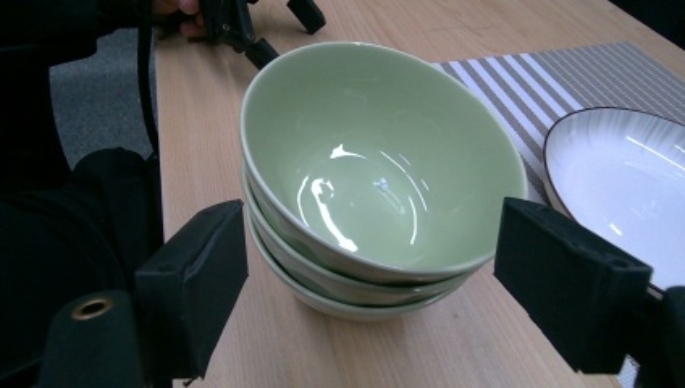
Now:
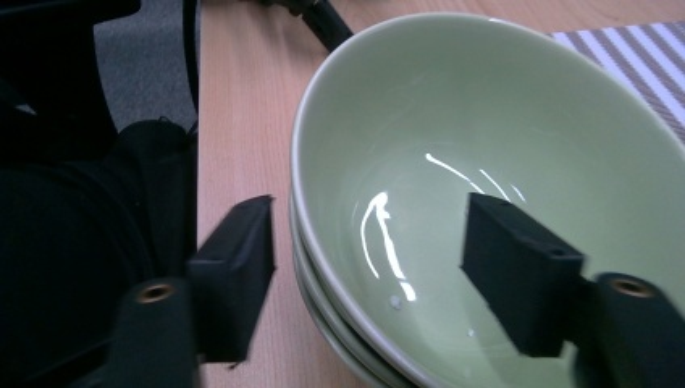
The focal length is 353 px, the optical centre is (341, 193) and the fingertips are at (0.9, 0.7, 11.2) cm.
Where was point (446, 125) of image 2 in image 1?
[359, 121]
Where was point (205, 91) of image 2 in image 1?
[164, 118]
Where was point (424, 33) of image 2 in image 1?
[332, 54]
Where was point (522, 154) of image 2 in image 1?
[414, 138]
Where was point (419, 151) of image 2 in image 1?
[338, 142]
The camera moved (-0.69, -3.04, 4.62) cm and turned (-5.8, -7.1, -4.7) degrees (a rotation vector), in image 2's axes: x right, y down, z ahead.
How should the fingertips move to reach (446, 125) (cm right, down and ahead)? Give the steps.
Match in image 1: (359, 121)
Lens distortion: small
Corrected for the turn = (359, 121) rotated by (5.8, 7.1, 4.7) degrees = (412, 85)
Shift in y = 85 - 125 = -40 px
Pixels from centre = 85 - 193 = -108 px
Depth = (focal length · move down - pixels from centre · move ahead) / shift = (353 · (-3.04) - (-108) · 4.62) / (-40) = (-1073.12 - (-498.96)) / (-40) = -574.16 / (-40) = 14.4 cm
Right of the camera = (x - centre x) · depth / focal length = (446 - 341) · 14.4 / 353 = 4.3 cm
Down from the camera = (y - centre y) · depth / focal length = (125 - 193) · 14.4 / 353 = -2.8 cm
Offset = (right, down, depth) - fingertips = (4.3, -2.8, 14.4) - (0.9, 0.7, 11.2) = (3.4, -3.5, 3.2) cm
Between the fingers? no
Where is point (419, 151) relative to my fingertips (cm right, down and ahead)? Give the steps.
Match in image 1: (338, 142)
Lens distortion: small
Corrected for the turn = (338, 142) rotated by (5.8, 7.1, 4.7) degrees = (388, 106)
Shift in y = 106 - 151 = -45 px
Pixels from centre = 106 - 193 = -87 px
Depth = (focal length · move down - pixels from centre · move ahead) / shift = (353 · (-3.04) - (-87) · 4.62) / (-45) = (-1073.12 - (-401.94)) / (-45) = -671.18 / (-45) = 14.9 cm
Right of the camera = (x - centre x) · depth / focal length = (419 - 341) · 14.9 / 353 = 3.3 cm
Down from the camera = (y - centre y) · depth / focal length = (151 - 193) · 14.9 / 353 = -1.8 cm
Offset = (right, down, depth) - fingertips = (3.3, -1.8, 14.9) - (0.9, 0.7, 11.2) = (2.4, -2.5, 3.7) cm
Between the fingers? no
